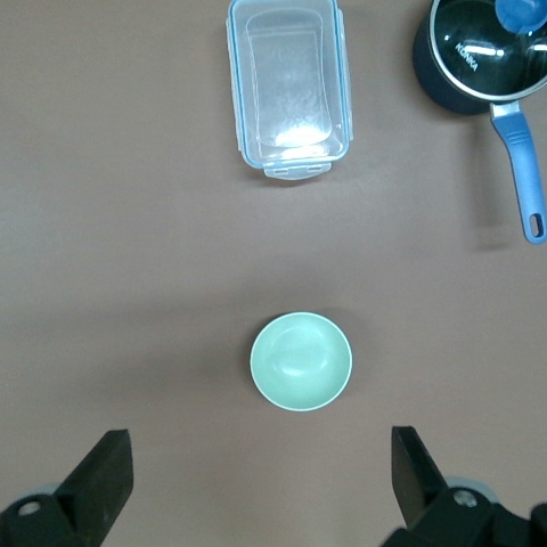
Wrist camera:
<question>How about the green bowl, does it exceed 6 cm across? Reply YES or NO.</question>
<answer>YES</answer>
